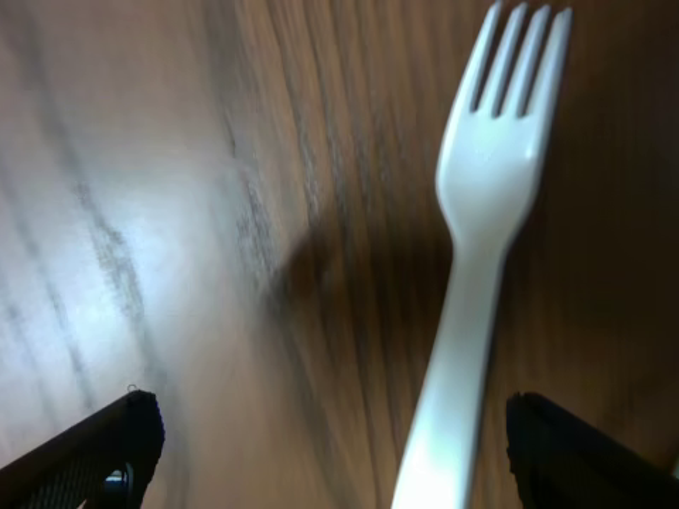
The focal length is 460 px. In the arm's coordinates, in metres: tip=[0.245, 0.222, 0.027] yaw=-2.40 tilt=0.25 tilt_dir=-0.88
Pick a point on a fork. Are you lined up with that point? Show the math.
Fork: pixel (500, 120)
Where the gripper would land: (324, 343)
Offset right in the image ≈ 0.045 m
Offset up in the image ≈ 0.063 m
Image right, in the arm's axes = (cos(yaw), sin(yaw)) = (cos(-2.40), sin(-2.40)) = (-0.737, -0.675)
Image up, in the arm's axes = (-sin(yaw), cos(yaw)) = (0.675, -0.737)
Move = offset right × image right + offset up × image up = 0.045 × (-0.737, -0.675) + 0.063 × (0.675, -0.737) = (0.009, -0.077) m
New position = tip + move = (0.245, 0.222) + (0.009, -0.077) = (0.254, 0.145) m
Length of the move = √(0.009² + (-0.077)²) = 0.078 m
Lined up (within 0.02 m)? 0.078 ≥ 0.02, so no
